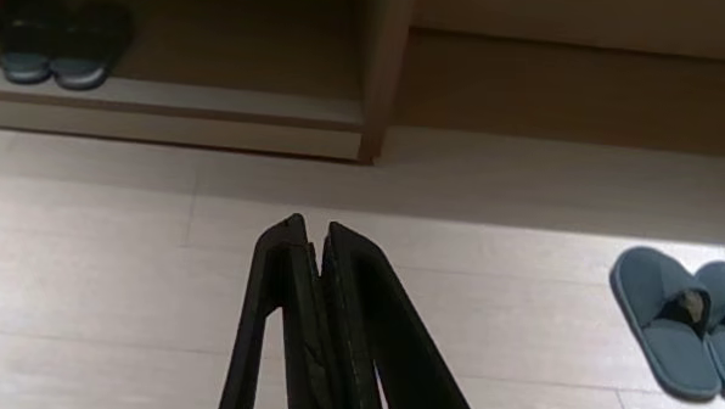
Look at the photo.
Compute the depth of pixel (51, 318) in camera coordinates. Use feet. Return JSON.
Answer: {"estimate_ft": 3.1}
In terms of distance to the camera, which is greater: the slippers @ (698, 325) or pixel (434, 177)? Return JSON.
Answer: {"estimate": "pixel (434, 177)"}
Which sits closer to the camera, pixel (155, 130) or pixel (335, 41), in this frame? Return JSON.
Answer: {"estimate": "pixel (155, 130)"}
